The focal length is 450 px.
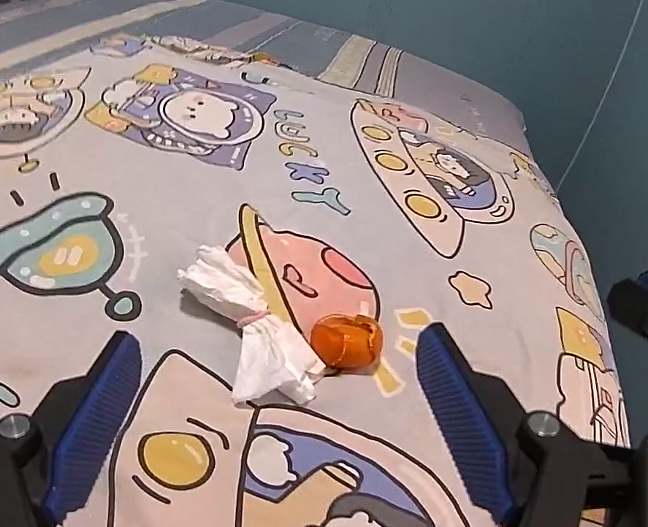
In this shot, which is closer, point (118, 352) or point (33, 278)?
point (118, 352)

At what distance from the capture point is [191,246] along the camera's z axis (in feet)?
1.368

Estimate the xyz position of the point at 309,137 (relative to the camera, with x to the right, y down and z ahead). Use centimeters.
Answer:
(-2.0, -18.3, 63.9)

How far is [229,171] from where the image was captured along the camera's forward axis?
0.526m

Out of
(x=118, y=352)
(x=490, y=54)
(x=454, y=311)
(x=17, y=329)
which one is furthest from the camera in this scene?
(x=490, y=54)

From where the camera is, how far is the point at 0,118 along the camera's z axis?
0.469 metres

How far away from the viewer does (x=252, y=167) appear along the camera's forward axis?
1.799 feet

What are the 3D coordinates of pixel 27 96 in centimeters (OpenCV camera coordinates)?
(-43.6, -23.9, 52.4)

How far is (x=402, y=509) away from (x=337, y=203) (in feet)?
1.180

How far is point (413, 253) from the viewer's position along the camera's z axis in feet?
1.626

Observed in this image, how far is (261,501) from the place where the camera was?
25.5cm

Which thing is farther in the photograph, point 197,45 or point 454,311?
point 197,45

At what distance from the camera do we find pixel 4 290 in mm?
307

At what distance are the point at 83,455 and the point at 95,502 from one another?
197mm

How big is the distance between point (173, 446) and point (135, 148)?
1.262 feet

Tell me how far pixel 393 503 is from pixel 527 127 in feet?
5.298

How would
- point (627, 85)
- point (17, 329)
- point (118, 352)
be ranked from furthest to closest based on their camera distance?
1. point (627, 85)
2. point (17, 329)
3. point (118, 352)

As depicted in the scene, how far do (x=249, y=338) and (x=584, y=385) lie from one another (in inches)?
12.91

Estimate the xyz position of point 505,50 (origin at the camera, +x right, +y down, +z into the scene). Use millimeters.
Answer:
(679, -750, 1406)

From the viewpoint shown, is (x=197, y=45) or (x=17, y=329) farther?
(x=197, y=45)

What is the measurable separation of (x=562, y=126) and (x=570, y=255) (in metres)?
1.191

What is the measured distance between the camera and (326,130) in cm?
66.6

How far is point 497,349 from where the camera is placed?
40.8 centimetres
